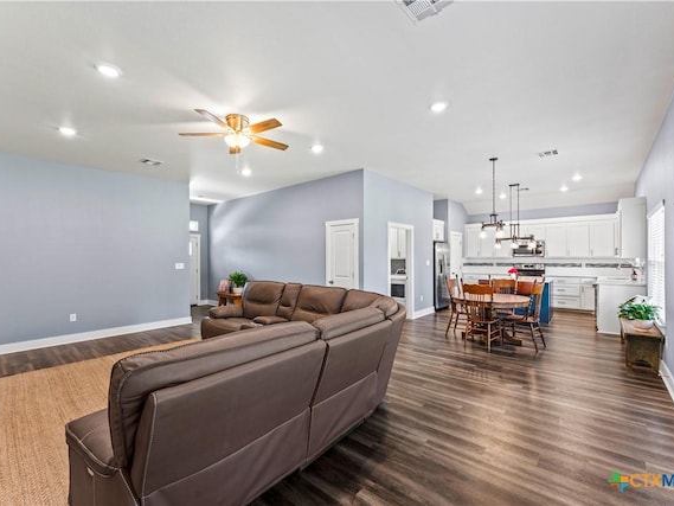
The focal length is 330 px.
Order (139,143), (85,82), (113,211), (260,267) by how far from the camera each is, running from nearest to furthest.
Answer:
(85,82)
(139,143)
(113,211)
(260,267)

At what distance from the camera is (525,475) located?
204cm

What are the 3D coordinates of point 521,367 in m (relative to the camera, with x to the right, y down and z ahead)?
(2.21, 1.38, 3.98)

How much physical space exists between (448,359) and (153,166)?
5395mm

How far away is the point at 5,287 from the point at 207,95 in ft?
14.2

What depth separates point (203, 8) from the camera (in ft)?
6.53

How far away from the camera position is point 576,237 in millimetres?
8300

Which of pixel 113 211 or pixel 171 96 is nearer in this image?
pixel 171 96

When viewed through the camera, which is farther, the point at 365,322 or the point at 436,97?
the point at 436,97

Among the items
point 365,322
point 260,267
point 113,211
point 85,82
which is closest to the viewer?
point 365,322

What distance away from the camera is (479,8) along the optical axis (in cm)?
203

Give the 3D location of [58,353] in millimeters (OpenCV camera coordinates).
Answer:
(-3956, 1431, 4580)

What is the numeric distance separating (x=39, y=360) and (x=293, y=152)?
4.40 metres

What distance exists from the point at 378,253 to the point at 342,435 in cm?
388

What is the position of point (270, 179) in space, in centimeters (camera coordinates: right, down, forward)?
(-130, -143, 637)

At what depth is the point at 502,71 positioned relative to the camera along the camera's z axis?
2716 millimetres

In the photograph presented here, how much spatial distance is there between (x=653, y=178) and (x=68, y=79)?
22.0ft

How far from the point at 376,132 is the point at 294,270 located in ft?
12.0

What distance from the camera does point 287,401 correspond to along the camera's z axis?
68.6 inches

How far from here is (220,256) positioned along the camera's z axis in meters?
8.88

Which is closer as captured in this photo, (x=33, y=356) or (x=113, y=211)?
(x=33, y=356)

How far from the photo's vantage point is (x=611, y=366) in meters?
4.02

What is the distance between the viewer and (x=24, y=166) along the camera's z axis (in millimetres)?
4739
